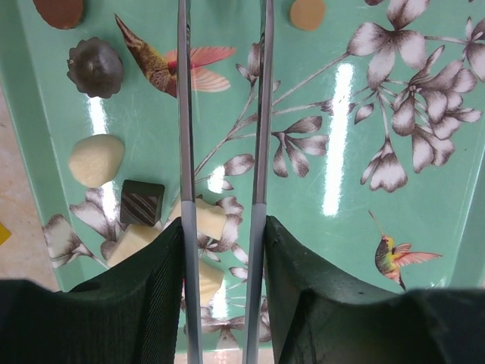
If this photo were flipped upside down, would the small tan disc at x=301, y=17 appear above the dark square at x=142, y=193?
No
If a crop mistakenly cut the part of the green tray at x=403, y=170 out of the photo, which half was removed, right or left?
Right
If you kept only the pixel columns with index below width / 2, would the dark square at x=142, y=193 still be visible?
Yes
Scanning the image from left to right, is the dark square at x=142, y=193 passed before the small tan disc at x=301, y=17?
Yes
